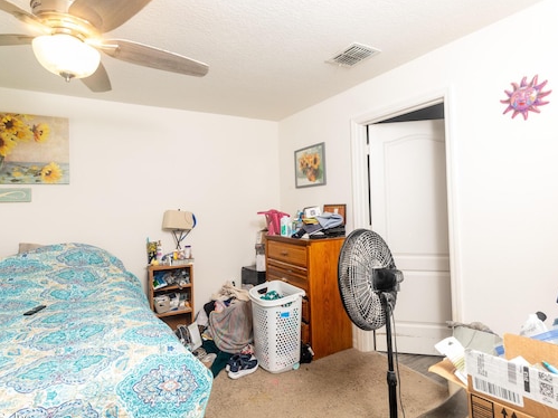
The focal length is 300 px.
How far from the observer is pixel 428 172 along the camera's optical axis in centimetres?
239

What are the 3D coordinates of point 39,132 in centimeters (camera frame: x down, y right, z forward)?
(-65, -202, 240)

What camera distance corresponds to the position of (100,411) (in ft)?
3.13

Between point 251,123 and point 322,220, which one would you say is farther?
point 251,123

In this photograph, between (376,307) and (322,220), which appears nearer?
(376,307)

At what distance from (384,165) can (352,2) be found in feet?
4.44

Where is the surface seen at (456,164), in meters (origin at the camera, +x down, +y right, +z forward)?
(-0.28, 1.10, 1.89)

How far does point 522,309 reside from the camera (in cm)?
166

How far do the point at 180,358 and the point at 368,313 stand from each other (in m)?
0.78

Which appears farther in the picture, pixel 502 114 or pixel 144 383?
pixel 502 114

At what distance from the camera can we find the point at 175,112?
2.97m

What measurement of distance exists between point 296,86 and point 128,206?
6.23 feet

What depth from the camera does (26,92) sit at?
235cm

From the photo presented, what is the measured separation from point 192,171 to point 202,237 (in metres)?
0.70

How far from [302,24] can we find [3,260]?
2511 mm

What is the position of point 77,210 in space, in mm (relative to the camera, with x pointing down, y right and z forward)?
(12, -1787, 2548)

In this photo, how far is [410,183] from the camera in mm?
2446

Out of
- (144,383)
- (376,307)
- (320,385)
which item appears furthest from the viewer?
(320,385)

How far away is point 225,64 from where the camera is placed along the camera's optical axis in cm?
204

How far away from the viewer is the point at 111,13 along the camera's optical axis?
1.07m

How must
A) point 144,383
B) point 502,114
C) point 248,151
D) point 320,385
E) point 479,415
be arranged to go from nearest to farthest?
point 479,415, point 144,383, point 502,114, point 320,385, point 248,151

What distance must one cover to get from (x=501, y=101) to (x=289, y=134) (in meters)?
2.06

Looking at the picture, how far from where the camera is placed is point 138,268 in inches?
109
